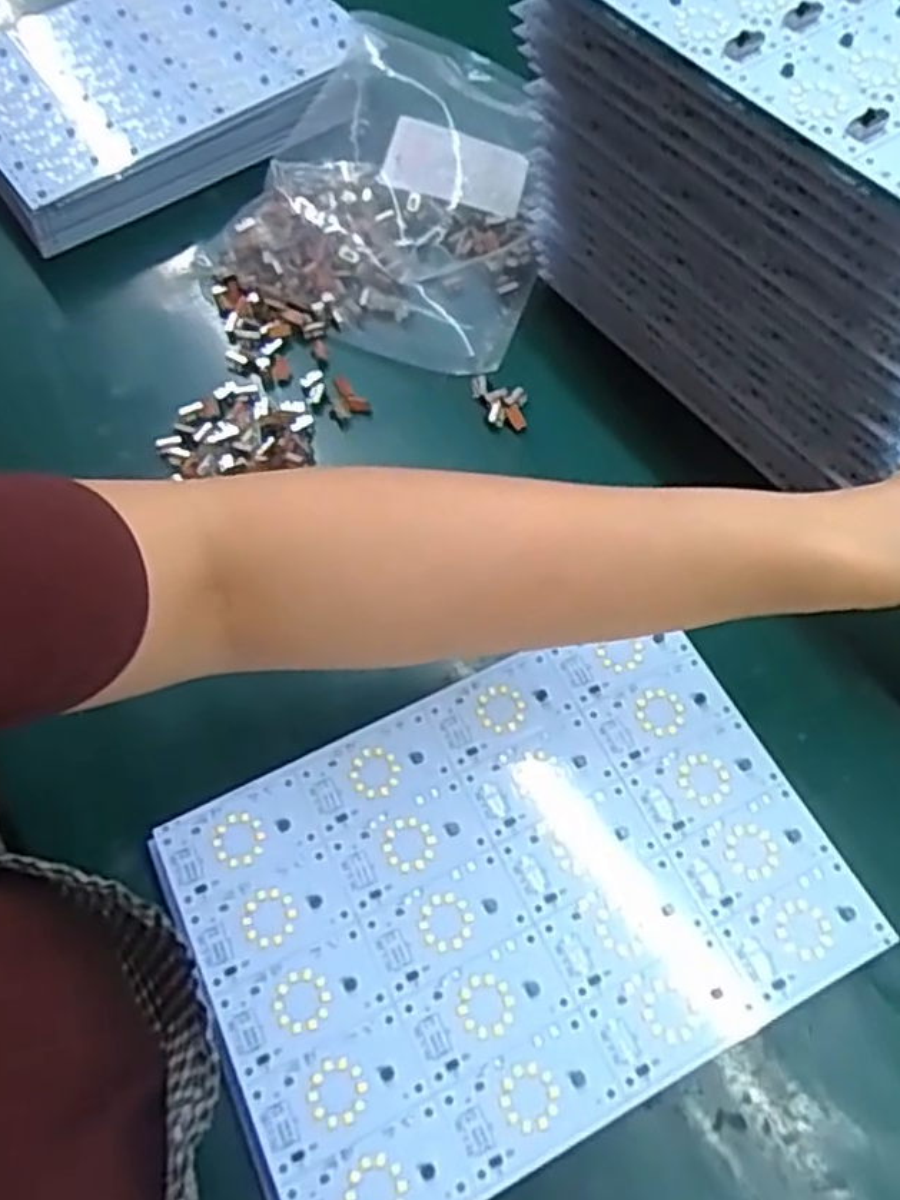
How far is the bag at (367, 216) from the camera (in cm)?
56.2
